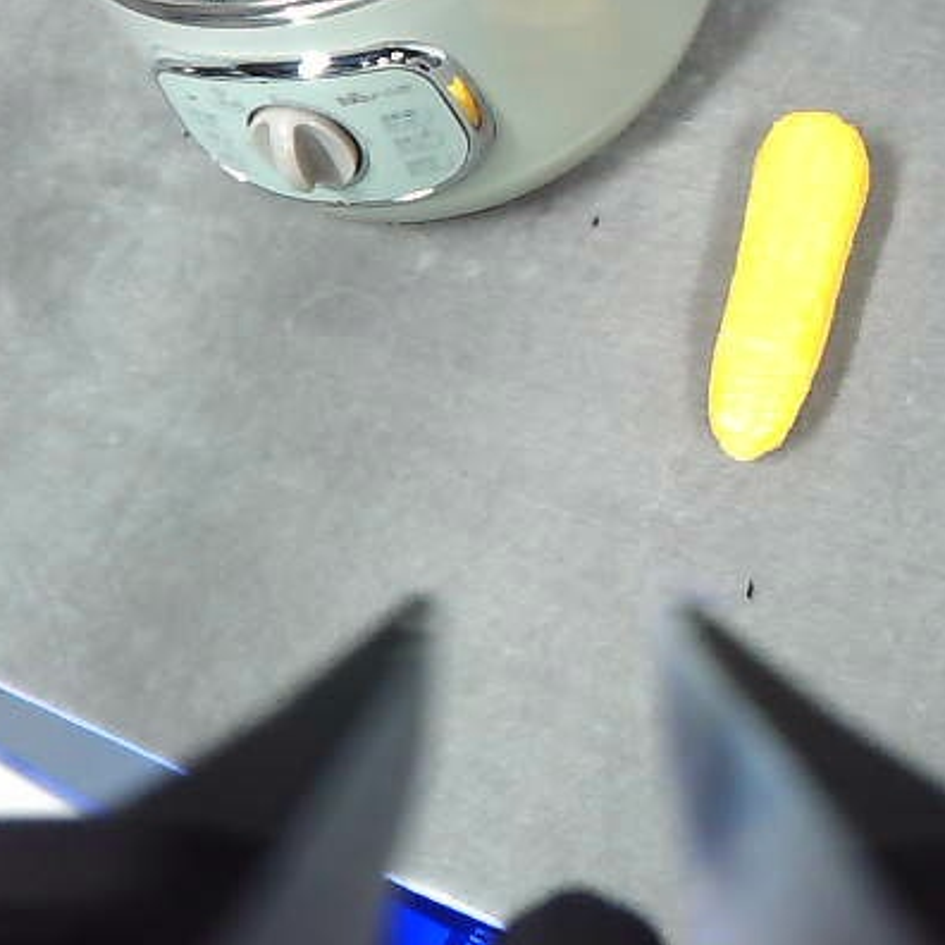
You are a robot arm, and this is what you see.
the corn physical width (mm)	39
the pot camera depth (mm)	350
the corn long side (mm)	129
